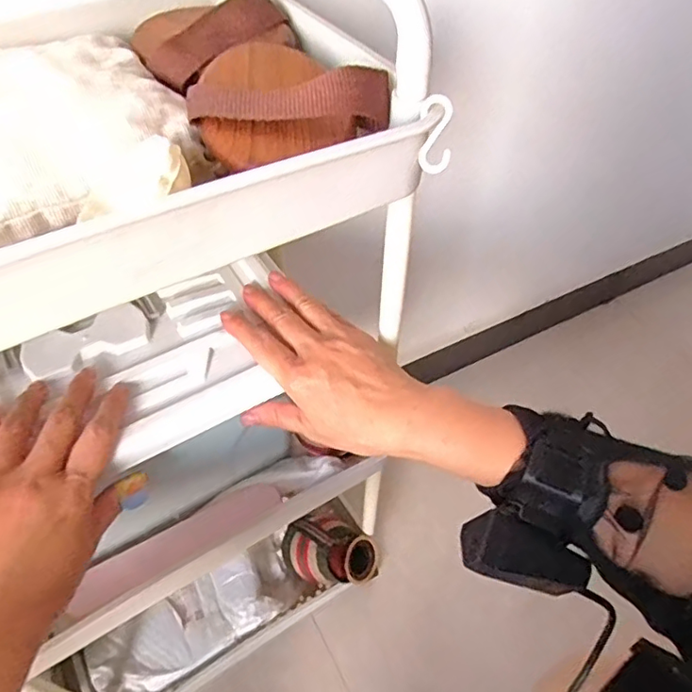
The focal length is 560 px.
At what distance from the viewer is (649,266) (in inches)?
34.28

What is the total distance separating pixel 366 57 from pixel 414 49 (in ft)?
0.187

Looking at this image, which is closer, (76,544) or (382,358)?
(76,544)

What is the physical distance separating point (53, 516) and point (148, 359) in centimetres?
11.9

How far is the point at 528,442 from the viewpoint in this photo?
0.324 meters

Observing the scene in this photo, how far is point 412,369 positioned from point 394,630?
0.401 meters

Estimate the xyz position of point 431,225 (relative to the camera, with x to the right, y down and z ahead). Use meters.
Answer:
(0.125, -0.175, 0.810)

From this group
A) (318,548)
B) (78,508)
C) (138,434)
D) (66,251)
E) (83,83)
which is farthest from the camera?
(318,548)

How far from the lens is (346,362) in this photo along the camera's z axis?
0.353 metres

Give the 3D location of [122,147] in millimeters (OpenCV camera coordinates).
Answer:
(-102, -91, 253)

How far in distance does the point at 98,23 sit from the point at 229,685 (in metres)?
0.681

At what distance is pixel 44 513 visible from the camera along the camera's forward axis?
0.290 m

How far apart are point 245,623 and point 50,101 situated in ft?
1.895

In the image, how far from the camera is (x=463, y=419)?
33.3cm

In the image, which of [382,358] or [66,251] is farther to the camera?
[382,358]

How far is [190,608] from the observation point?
64.7 cm

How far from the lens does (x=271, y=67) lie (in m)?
0.276

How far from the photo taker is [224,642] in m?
0.634

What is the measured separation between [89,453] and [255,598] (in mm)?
413

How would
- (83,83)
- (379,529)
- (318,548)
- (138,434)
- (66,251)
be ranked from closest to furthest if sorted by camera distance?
(66,251) < (83,83) < (138,434) < (318,548) < (379,529)

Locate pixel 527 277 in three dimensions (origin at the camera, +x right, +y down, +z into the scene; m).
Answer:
(0.286, -0.108, 0.876)

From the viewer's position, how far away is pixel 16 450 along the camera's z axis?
1.008 feet

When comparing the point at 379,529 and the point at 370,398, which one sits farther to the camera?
the point at 379,529
